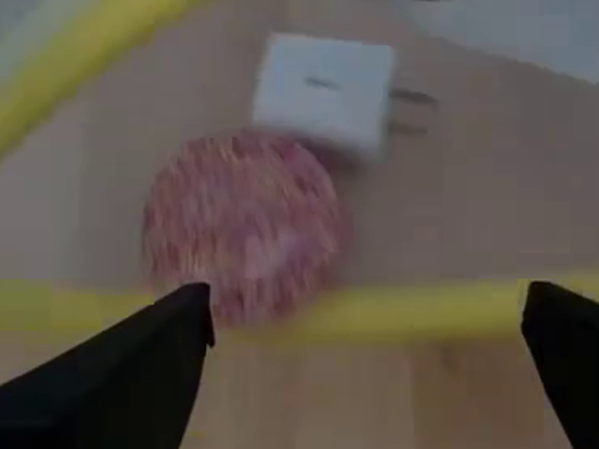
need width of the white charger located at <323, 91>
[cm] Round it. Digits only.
5
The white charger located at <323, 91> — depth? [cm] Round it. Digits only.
21
